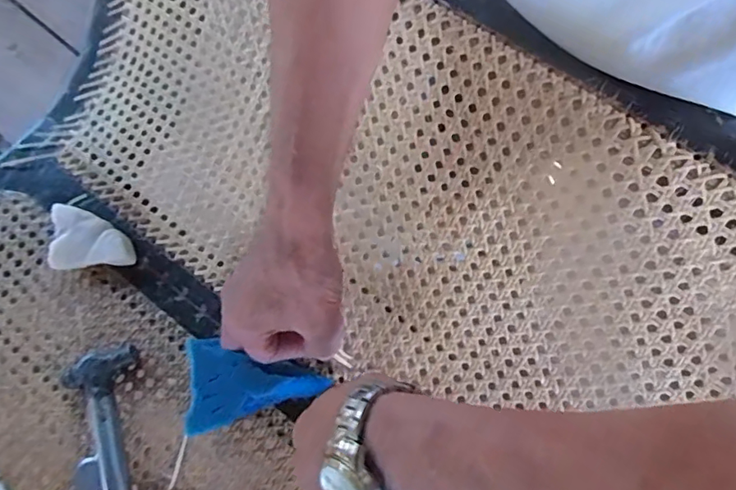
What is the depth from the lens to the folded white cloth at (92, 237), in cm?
47.0
